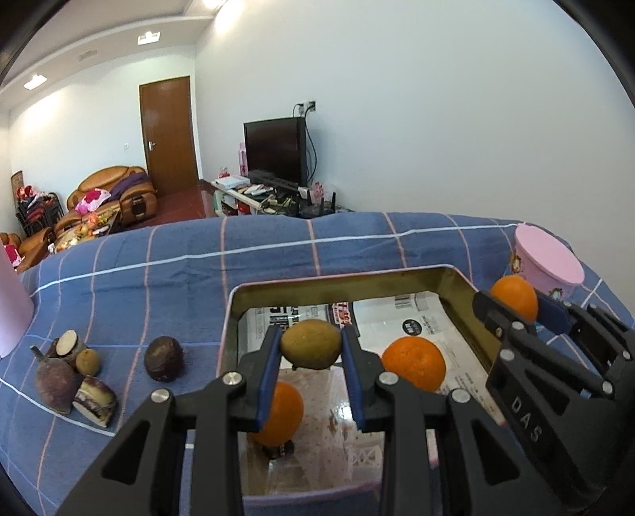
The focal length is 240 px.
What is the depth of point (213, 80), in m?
2.227
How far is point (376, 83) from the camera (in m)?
0.895
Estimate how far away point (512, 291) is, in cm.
10.7
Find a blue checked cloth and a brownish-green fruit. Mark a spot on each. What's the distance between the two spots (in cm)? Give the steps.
Blue checked cloth: at (129, 289), depth ≈ 20.9 cm
Brownish-green fruit: at (312, 344), depth ≈ 10.2 cm
Gap across the image ≈ 19.7 cm
Depth gap = 20.9 − 10.2 = 10.7 cm
Total distance = √(gap across the image² + depth gap²) = √(19.7² + 10.7²) = 22.4 cm
